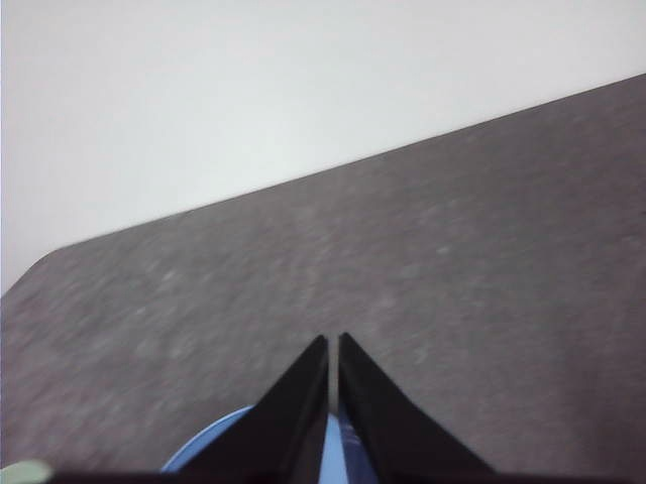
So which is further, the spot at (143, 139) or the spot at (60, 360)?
The spot at (143, 139).
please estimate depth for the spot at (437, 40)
24 in.
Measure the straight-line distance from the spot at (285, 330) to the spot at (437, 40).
17 in.
